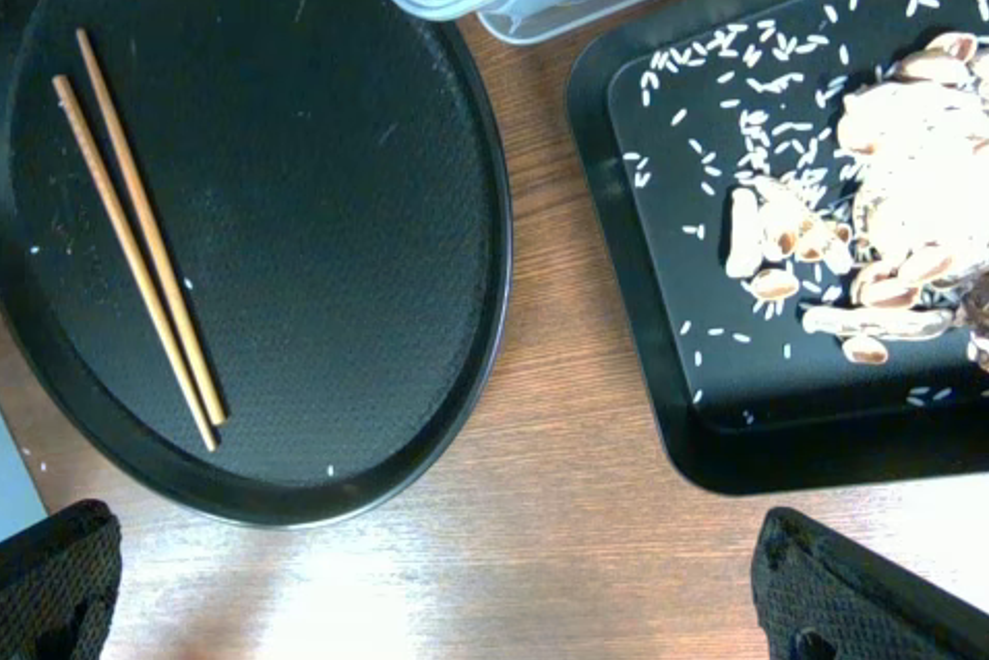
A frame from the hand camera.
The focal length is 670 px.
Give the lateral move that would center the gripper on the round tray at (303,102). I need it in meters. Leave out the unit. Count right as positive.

-0.067

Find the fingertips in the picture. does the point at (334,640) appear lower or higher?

lower

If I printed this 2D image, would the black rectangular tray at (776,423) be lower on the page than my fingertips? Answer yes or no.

no

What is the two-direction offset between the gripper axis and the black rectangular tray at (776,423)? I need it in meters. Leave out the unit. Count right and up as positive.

0.148, -0.099

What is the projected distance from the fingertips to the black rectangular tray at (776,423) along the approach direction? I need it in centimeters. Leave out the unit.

16.9

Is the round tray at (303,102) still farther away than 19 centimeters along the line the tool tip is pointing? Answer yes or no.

yes

